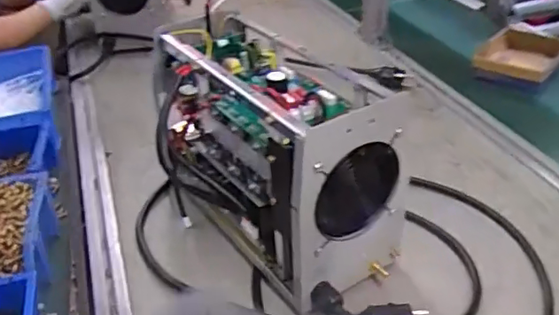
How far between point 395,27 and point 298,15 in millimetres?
337

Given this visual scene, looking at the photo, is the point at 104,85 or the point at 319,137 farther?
the point at 104,85

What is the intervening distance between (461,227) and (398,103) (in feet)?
0.898

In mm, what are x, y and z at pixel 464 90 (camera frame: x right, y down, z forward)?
(351, -128, 1057)

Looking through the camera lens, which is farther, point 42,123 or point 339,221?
point 42,123

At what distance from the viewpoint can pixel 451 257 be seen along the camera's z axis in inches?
26.96

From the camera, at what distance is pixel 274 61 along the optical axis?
0.697m

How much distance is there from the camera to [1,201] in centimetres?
68.1

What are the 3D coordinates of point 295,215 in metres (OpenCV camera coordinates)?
(0.016, 0.057, 0.557)

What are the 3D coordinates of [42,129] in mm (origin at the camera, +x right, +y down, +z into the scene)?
(-346, -40, 818)

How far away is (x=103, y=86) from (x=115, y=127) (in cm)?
17.4

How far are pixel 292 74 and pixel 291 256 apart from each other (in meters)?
0.223

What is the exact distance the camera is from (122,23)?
4.172 ft

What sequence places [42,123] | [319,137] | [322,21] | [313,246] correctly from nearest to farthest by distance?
[319,137], [313,246], [42,123], [322,21]

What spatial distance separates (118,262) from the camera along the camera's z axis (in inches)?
29.09

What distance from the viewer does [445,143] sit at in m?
0.918

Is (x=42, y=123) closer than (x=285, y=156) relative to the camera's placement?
No

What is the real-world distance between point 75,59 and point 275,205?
864 mm

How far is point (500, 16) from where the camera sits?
1.335 m

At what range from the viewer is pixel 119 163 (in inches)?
36.47

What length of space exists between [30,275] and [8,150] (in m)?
0.365

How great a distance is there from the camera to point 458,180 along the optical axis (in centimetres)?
80.9

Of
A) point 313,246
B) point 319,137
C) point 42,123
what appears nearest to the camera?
point 319,137
